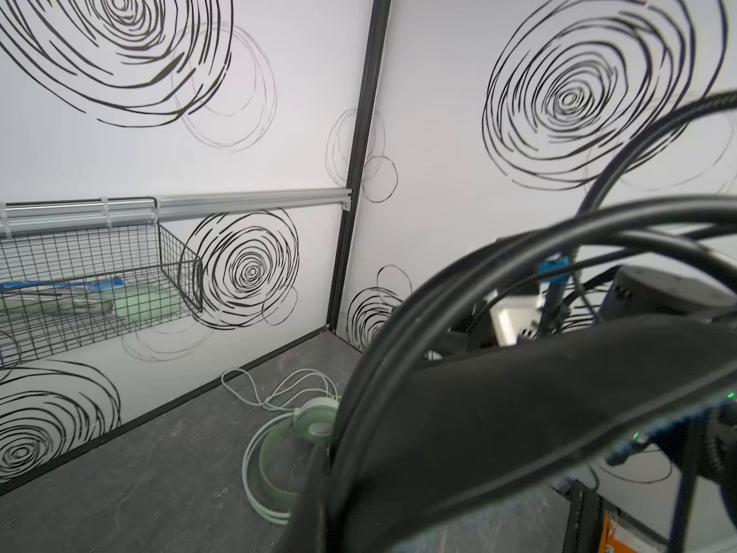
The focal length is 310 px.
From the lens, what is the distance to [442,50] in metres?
0.70

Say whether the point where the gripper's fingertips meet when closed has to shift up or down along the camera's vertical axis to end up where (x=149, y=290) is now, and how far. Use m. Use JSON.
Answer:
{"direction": "up", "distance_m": 0.034}

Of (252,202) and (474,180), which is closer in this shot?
(252,202)

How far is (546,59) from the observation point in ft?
1.96

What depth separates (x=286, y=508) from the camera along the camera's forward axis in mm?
521

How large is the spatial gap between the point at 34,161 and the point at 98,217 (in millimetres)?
92

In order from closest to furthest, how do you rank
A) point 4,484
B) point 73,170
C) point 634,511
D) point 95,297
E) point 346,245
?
1. point 95,297
2. point 73,170
3. point 4,484
4. point 634,511
5. point 346,245

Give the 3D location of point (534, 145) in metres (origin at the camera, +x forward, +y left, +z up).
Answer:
(0.634, -0.316, 0.236)

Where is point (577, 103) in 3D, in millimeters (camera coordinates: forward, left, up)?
(585, -364, 283)

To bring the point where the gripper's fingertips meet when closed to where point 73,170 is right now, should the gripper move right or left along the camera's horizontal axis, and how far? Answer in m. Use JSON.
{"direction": "left", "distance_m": 0.420}

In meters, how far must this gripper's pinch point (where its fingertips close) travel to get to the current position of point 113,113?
0.57

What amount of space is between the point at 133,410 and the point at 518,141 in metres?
0.95

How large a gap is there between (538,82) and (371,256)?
0.52m

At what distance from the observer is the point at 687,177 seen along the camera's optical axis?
528 mm

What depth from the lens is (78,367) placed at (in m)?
0.51

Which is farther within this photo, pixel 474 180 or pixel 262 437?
pixel 474 180

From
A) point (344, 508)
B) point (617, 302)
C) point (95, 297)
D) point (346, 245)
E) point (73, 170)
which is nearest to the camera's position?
point (344, 508)

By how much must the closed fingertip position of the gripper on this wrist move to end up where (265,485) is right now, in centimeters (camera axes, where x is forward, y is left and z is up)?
(44.7, 18.0, -30.3)

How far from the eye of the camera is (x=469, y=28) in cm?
66.2

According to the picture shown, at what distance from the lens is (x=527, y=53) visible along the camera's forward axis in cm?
61.2

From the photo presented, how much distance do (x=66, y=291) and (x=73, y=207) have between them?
13.5cm

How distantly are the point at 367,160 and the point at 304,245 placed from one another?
0.933 feet

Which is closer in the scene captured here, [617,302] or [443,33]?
[617,302]

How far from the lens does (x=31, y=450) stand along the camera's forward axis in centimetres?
48.4

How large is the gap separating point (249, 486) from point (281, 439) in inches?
4.17

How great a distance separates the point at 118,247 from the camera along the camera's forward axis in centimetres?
47.1

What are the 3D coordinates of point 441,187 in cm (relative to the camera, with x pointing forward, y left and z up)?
(75.9, -16.9, 19.8)
